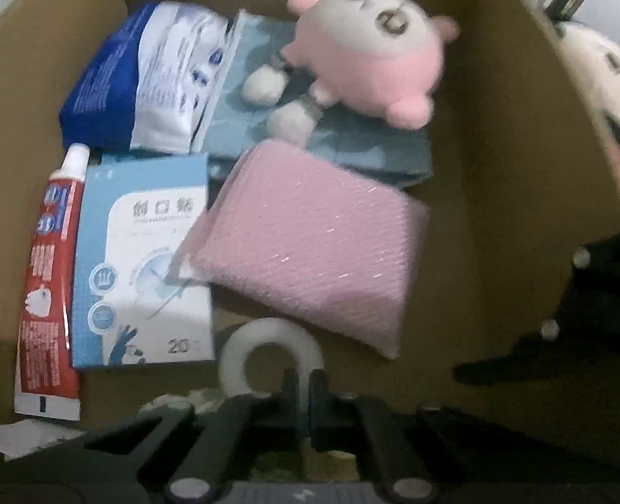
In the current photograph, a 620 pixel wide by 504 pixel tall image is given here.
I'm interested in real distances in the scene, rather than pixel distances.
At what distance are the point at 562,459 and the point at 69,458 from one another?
10.1 cm

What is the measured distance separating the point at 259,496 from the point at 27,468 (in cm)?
4.8

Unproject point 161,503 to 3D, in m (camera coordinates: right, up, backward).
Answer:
(-0.026, -0.043, -0.049)

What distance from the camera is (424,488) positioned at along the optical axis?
5.3cm

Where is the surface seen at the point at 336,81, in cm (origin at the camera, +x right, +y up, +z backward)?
(1.7, 10.8, -21.5)

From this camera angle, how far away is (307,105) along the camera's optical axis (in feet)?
0.70

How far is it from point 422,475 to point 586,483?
3.4 cm

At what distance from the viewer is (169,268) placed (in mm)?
173

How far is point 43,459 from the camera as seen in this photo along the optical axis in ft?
0.16

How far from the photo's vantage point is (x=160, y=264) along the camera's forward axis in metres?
0.17

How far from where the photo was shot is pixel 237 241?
0.583 ft

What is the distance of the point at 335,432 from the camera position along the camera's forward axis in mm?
88

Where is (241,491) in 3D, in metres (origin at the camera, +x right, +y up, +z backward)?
(-0.012, -0.041, -0.053)

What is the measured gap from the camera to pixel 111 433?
0.07 m

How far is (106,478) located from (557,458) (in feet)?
0.29

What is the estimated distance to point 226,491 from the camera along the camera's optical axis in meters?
0.05
